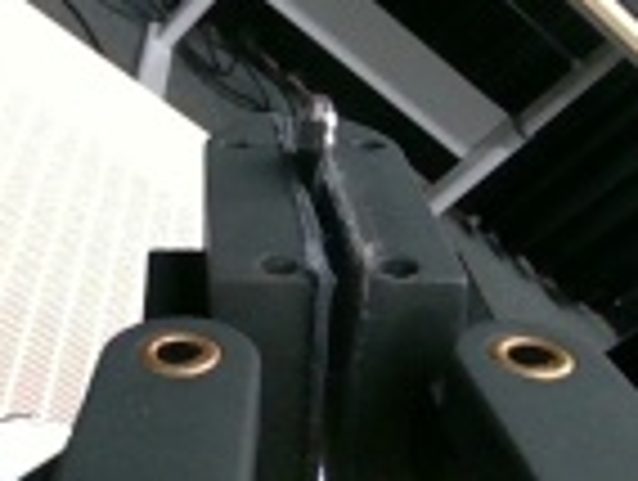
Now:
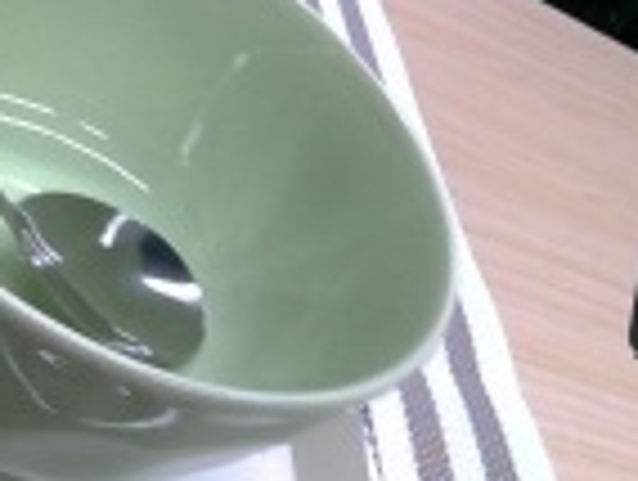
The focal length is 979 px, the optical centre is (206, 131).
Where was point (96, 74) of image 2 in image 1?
out of view
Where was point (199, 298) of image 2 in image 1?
out of view
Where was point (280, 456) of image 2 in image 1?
out of view
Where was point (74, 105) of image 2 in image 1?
out of view
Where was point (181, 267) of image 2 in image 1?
out of view
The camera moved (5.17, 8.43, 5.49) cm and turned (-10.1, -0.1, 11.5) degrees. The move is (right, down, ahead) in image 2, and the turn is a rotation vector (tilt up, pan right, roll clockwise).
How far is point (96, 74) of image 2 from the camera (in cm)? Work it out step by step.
In image 1: out of view, so can't triangulate
Estimated depth ≈ 21.5 cm
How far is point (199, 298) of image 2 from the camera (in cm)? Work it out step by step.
In image 1: out of view, so can't triangulate
Estimated depth ≈ 20.7 cm
